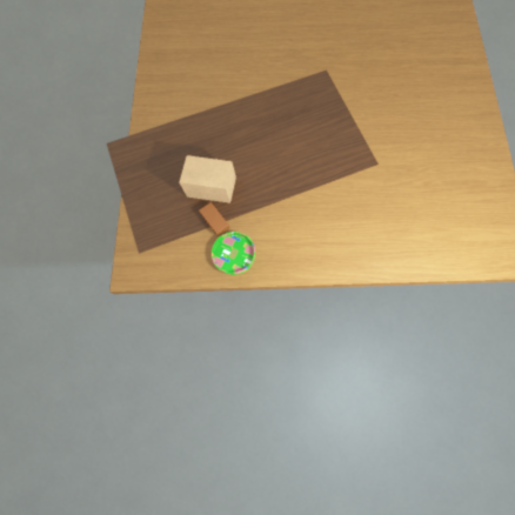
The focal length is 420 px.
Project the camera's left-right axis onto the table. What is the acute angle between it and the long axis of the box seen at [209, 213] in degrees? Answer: 53°.
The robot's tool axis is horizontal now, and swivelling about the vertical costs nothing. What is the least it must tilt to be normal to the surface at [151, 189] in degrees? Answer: 90°.
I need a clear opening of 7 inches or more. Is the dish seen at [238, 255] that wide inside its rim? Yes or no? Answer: No.
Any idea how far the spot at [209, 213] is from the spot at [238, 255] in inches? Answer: 4 inches.
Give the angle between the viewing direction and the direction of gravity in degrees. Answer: 18°.
